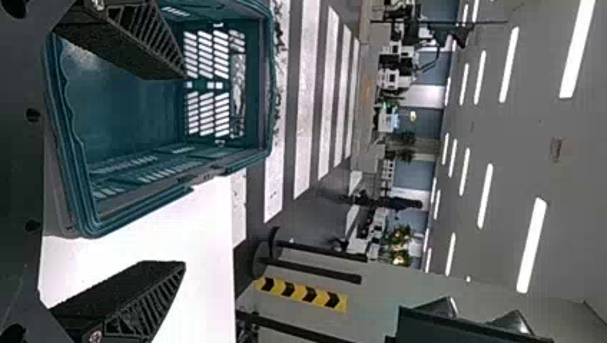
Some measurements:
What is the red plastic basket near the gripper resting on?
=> The basket is teal, not red; it's on a white table.
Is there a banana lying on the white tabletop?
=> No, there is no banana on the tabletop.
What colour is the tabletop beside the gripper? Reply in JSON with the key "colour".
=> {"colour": "white"}
depth from camera for the crate at (269, 93)
Answer in m. Return JSON.
=> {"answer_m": 0.46}
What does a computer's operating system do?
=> It manages the computer's hardware and lets other programs run on it.
